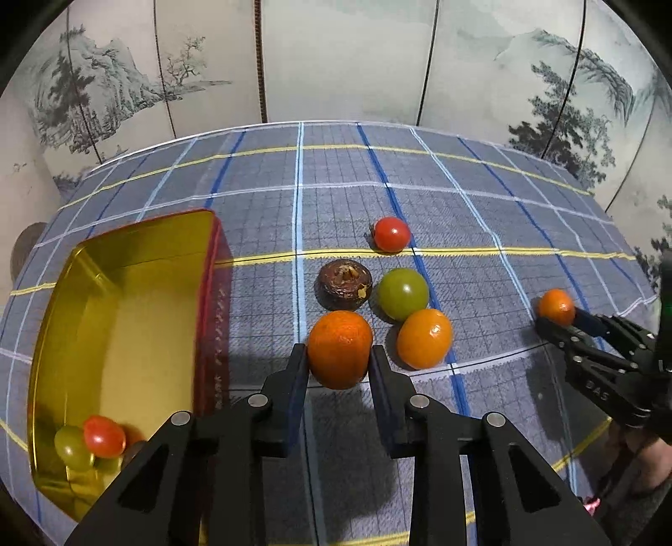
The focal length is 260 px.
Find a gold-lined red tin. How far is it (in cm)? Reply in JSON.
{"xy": [125, 303], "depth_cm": 17.6}
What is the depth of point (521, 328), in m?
0.18
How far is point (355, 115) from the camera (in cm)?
68.6
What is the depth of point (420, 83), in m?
0.58
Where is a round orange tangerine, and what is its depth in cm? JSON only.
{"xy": [340, 348], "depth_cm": 10.7}
